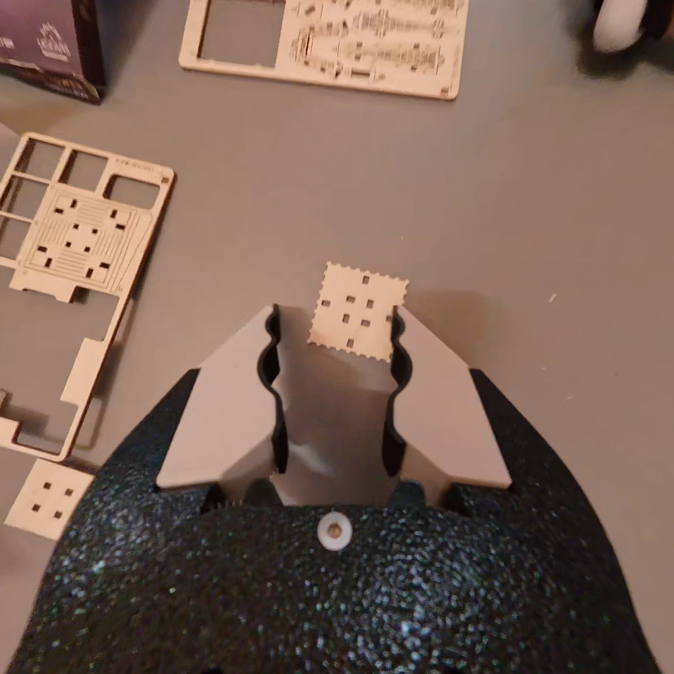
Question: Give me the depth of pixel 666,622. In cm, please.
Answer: 14.2 centimetres

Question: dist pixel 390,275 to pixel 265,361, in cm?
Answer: 9.2 centimetres

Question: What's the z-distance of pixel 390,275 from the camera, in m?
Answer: 0.159 metres

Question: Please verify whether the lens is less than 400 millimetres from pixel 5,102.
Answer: yes

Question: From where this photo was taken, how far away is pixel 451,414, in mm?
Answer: 77 millimetres

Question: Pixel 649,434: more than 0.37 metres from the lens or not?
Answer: no

